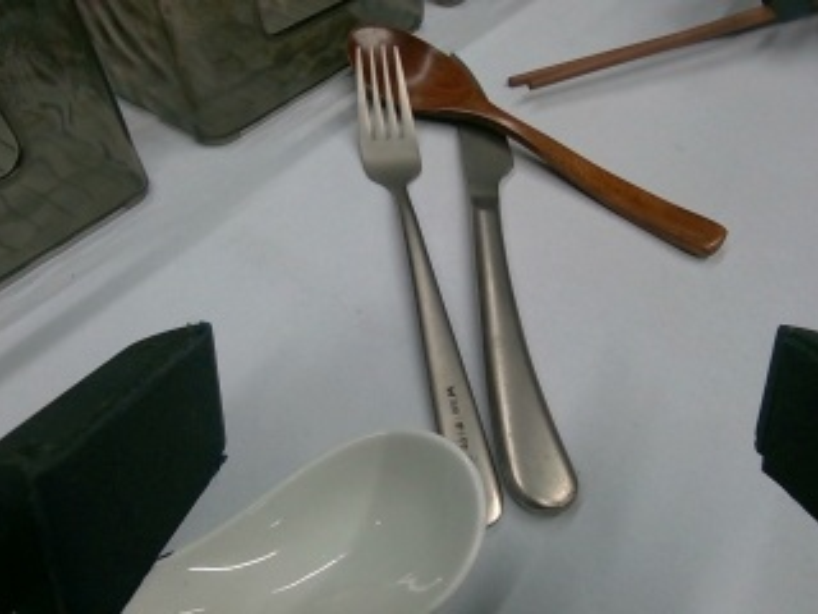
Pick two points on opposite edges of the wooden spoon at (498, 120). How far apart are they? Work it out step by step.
Real size ≈ 17.8 cm
Edge pixels: (352, 38), (719, 245)
Size in pixels = √((719 - 352)² + (245 - 38)²) = 421 px
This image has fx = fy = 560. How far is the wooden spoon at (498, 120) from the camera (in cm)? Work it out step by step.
Distance from the camera = focal length × real size / size in pixels = 560 × 17.8 / 421 = 23.7 cm
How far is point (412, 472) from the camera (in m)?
0.13
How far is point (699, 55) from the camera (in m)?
0.30
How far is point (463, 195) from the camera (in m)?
0.22
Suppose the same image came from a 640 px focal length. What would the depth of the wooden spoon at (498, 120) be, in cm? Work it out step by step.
Distance from the camera = focal length × real size / size in pixels = 640 × 17.8 / 421 = 27.1 cm
